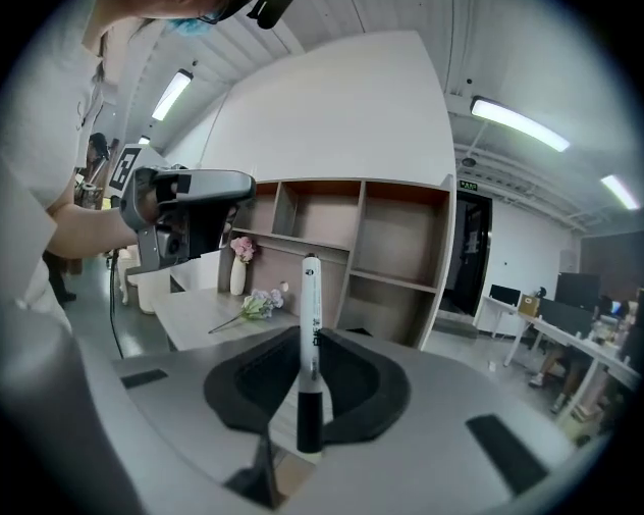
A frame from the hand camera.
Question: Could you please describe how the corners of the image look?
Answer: Dark and blurry.

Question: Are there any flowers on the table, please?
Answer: Yes, there are.

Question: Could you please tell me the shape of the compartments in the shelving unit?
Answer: The shelf compartments are roughly rectangular.

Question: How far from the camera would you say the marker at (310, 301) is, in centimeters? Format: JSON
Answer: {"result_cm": 11}

